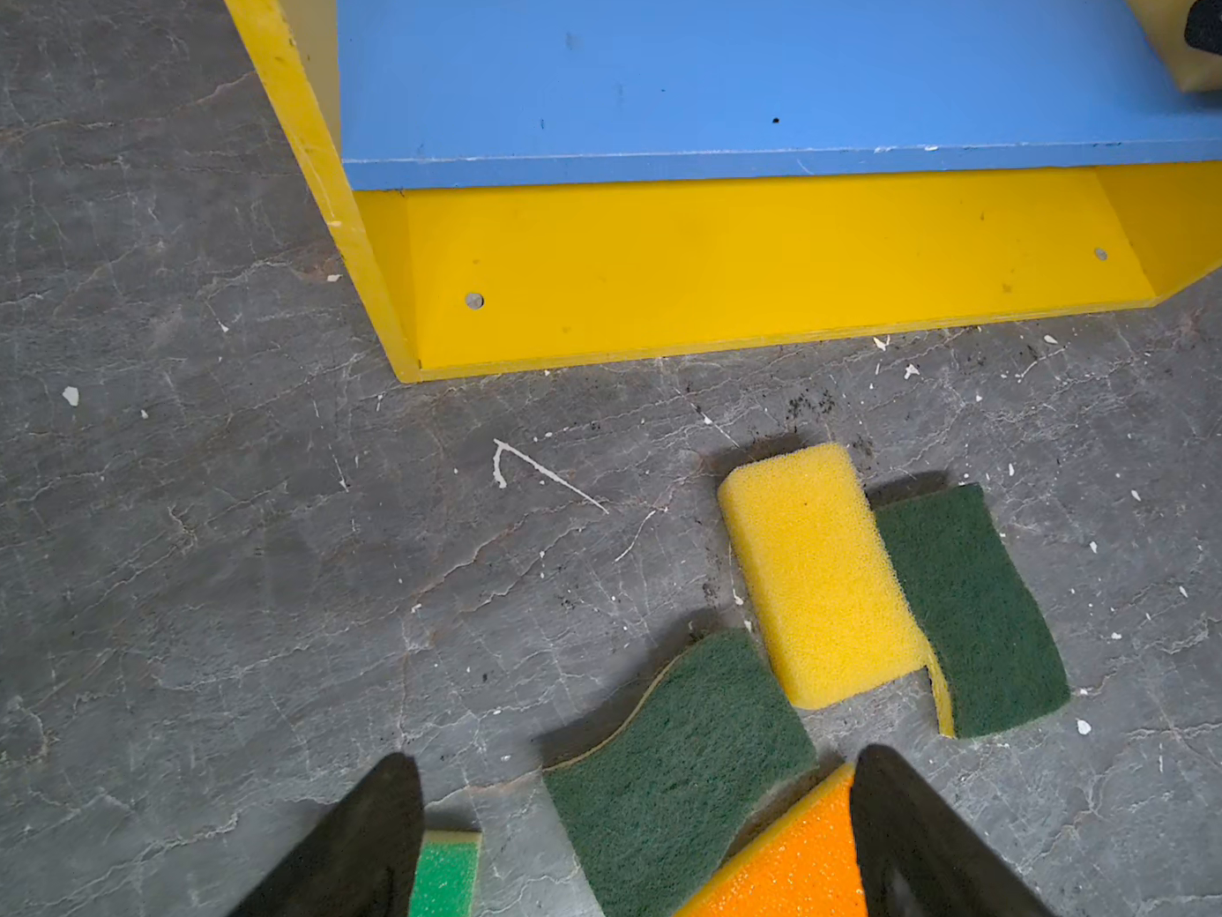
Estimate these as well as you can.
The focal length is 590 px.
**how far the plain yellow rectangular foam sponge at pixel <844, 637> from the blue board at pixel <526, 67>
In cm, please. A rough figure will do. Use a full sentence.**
In the real scene, the plain yellow rectangular foam sponge at pixel <844, 637> and the blue board at pixel <526, 67> are separated by 26 centimeters, point to point.

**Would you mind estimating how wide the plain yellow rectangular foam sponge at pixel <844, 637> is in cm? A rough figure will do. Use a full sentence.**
Width-wise, the plain yellow rectangular foam sponge at pixel <844, 637> comes in at 7 centimeters.

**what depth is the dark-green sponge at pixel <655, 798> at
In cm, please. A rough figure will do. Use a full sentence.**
In camera coordinates, the dark-green sponge at pixel <655, 798> has a depth of 25 centimeters.

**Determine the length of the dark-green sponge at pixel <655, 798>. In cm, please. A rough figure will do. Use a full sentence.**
In real life, the dark-green sponge at pixel <655, 798> is about 11 centimeters long.

